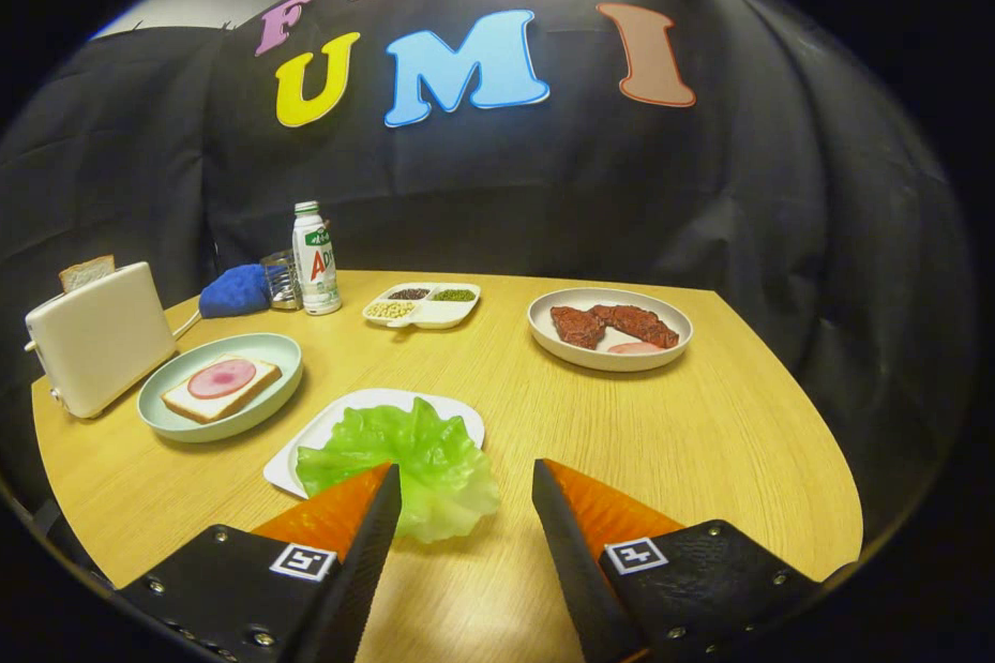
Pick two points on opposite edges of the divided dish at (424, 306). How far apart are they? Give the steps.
True span ≈ 16.9 cm
Edge pixels: (367, 305), (477, 305)
Span in the image = 477 − 367 = 110 px
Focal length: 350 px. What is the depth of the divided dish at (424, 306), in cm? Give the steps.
Distance from the camera = focal length × true span / span in the image = 350 × 16.9 / 110 = 53.8 cm
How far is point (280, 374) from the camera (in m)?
0.34
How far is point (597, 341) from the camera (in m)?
0.39
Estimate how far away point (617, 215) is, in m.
0.58
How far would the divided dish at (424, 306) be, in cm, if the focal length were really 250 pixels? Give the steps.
Distance from the camera = focal length × true span / span in the image = 250 × 16.9 / 110 = 38.4 cm
